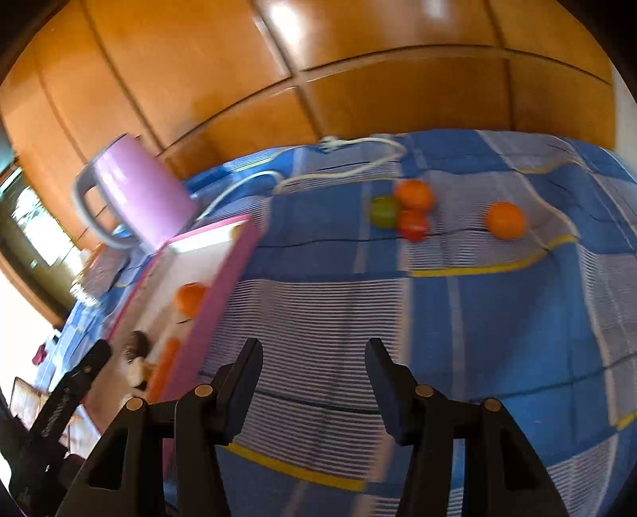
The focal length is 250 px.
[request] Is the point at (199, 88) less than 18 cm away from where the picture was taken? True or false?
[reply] False.
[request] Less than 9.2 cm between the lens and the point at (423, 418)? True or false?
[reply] True.
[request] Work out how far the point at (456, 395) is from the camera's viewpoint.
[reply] 11.3 cm.
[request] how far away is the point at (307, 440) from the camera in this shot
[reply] 12.7 cm.
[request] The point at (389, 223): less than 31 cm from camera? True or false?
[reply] True.
